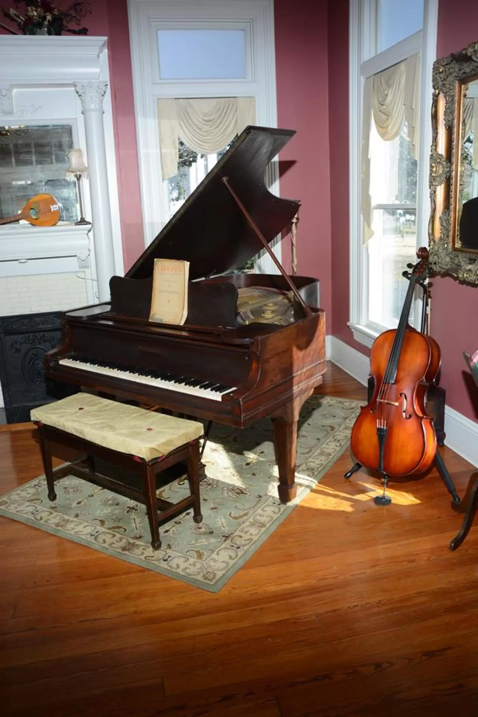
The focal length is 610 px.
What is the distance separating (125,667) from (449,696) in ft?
3.55

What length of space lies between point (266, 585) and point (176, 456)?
0.68 metres

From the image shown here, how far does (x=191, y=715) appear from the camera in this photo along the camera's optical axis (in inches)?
75.3

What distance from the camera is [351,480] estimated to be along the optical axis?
341 centimetres

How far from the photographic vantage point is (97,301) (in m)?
5.10

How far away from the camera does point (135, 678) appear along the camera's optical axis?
2.07 metres

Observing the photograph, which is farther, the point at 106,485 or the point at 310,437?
the point at 310,437

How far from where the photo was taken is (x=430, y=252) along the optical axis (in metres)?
3.75

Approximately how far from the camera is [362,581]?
253 cm

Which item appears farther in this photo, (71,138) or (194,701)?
(71,138)

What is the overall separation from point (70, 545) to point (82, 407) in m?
0.68

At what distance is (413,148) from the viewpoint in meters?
4.02

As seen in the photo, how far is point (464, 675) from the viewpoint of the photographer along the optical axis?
6.63 feet

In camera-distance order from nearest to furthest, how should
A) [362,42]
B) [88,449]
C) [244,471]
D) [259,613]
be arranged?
[259,613] < [88,449] < [244,471] < [362,42]

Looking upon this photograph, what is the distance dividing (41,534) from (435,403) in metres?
2.34

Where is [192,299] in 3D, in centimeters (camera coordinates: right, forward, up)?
(-23, 305, 30)

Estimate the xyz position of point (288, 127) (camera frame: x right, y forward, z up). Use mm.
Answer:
(438, 5383, 2042)

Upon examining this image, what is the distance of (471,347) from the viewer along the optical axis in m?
3.51

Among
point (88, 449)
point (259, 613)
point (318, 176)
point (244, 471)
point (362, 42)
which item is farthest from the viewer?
point (318, 176)

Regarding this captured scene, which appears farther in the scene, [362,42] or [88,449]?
[362,42]

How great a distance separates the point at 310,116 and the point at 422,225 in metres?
2.07

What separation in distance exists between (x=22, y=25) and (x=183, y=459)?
11.8 ft

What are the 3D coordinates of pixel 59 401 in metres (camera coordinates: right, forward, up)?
(-0.96, 3.27, -0.23)
